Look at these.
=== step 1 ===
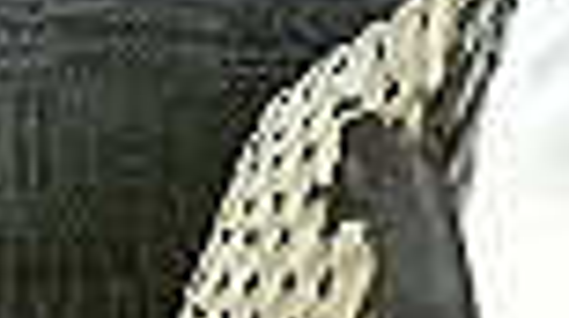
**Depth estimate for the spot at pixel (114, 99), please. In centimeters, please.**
30.5

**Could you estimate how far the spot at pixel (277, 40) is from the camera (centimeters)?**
34.5

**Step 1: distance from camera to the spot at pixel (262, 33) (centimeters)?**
34.3

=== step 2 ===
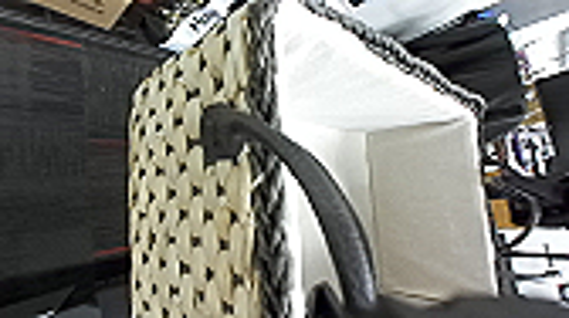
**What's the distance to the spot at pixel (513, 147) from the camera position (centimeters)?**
165.8

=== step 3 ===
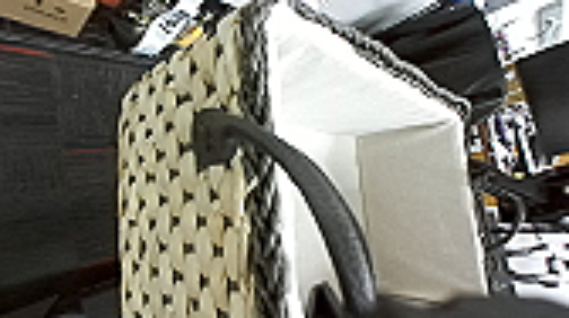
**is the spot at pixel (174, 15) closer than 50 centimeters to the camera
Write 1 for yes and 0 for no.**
0

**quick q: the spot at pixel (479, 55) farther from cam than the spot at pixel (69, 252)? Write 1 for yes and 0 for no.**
1

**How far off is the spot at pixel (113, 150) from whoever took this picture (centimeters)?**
96.0

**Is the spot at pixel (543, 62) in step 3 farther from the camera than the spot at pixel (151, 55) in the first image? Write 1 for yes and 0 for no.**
1

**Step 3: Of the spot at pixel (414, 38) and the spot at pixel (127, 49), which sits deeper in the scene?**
spot at pixel (414, 38)

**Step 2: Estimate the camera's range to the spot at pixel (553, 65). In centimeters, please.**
221.8

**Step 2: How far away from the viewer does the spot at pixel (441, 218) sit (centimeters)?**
42.4

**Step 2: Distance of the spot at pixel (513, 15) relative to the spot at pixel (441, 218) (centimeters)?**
211.3

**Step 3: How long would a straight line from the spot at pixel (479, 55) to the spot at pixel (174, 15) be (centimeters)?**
122.7

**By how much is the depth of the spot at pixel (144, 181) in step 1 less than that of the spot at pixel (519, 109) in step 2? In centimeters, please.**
94.8

